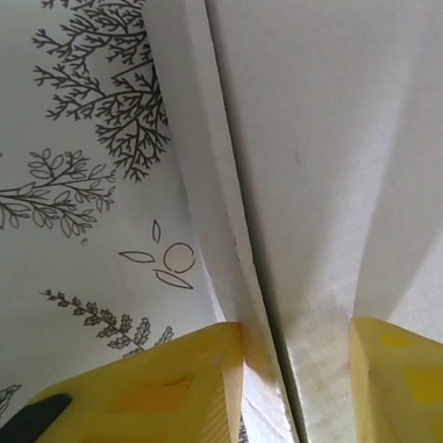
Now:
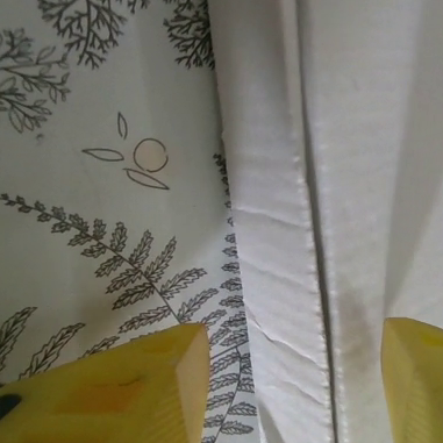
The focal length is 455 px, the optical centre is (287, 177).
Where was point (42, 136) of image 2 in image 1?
[86, 241]
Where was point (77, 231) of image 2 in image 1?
[106, 325]
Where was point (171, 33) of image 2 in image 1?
hidden
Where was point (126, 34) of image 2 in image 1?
[167, 151]
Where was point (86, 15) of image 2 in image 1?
[135, 137]
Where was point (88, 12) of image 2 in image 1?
[137, 134]
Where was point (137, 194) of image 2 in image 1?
[163, 293]
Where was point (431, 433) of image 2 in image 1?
on the gripper
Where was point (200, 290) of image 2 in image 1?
hidden
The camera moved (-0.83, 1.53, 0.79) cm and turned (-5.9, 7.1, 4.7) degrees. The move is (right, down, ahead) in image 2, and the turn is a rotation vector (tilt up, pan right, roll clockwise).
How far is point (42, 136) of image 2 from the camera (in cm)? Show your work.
Same point in image 1: (86, 241)
Lens distortion: small
Without the rotation = (86, 241) rotated by (5.9, -7.1, -4.7) degrees = (22, 216)
Disparity in y = 216 - 136 = 80 px
Pixels from centre = 216 - 177 = 39 px
Depth = (focal length × move down - pixels from centre × move ahead) / disparity = (455 × 1.53 - 39 × 0.79) / 80 = (696.15 - 30.81) / 80 = 665.34 / 80 = 8.3 cm
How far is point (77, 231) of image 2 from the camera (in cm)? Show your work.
Same point in image 1: (106, 325)
Lens distortion: small
Without the rotation = (106, 325) rotated by (5.9, -7.1, -4.7) degrees = (55, 298)
Disparity in y = 298 - 231 = 67 px
Pixels from centre = 298 - 177 = 121 px
Depth = (focal length × move down - pixels from centre × move ahead) / disparity = (455 × 1.53 - 121 × 0.79) / 67 = (696.15 - 95.59) / 67 = 600.56 / 67 = 9.0 cm
